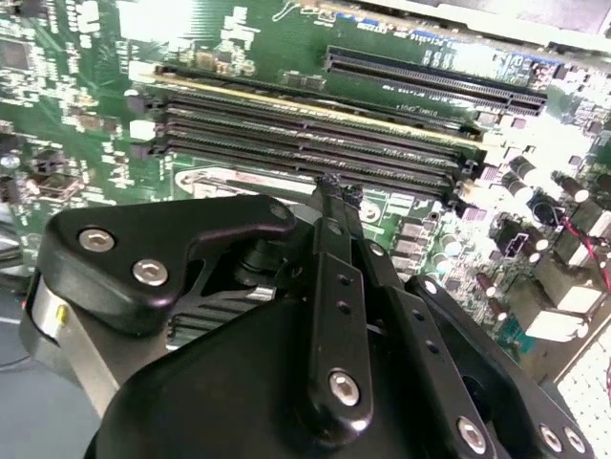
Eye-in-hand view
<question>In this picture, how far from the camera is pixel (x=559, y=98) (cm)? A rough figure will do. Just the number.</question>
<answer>16</answer>
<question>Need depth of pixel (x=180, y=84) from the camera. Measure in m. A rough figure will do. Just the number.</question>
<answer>0.13</answer>
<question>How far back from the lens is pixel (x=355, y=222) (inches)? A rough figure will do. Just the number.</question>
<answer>5</answer>
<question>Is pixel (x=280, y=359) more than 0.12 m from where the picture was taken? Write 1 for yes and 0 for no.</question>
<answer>0</answer>
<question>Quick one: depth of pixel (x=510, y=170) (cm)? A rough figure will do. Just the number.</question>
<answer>18</answer>
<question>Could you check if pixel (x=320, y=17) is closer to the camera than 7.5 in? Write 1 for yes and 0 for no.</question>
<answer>1</answer>
